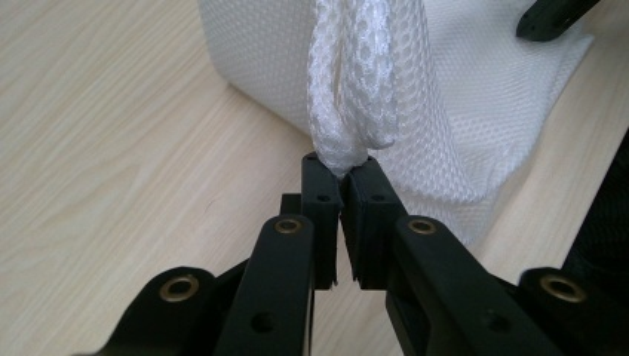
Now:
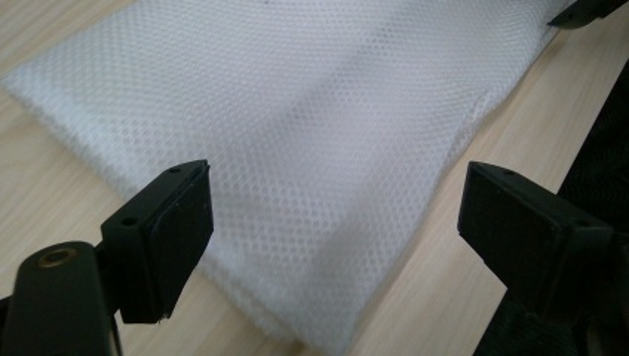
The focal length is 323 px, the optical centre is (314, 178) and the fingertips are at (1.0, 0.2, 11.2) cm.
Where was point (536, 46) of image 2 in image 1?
[546, 101]
